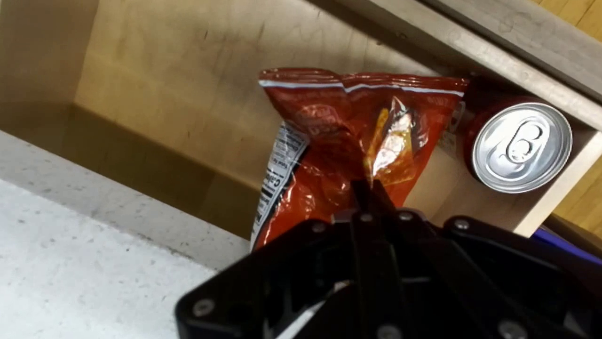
Query: dist the surface at [16, 23] to the surface at [522, 189] (centimetres)? Leave out the unit.
Result: 32.3
Query: Which sits in front relative to the camera, the surface at [86, 249] or the surface at [16, 23]?
Result: surface at [86, 249]
Query: Depth to the surface at [281, 93], please. [centimetres] Leave out the unit.
Result: 16.2
Query: Length of the straight line joining the surface at [86, 83] and the surface at [398, 25] (centimetres)? Leave out the unit.
Result: 26.3
Query: Which is further off, the surface at [86, 83] or the surface at [398, 25]?
Result: surface at [86, 83]
Query: Estimate depth: the surface at [522, 189]. [centimetres] Leave out the unit.
Result: 20.3
Query: In this photo, does the surface at [139, 244] lie less than 40 centimetres from the point the shot was taken from? Return a boolean.
Result: True
Query: what is distance between the surface at [281, 93] and the surface at [139, 244]
[centimetres] Leave out the unit.
Result: 10.1
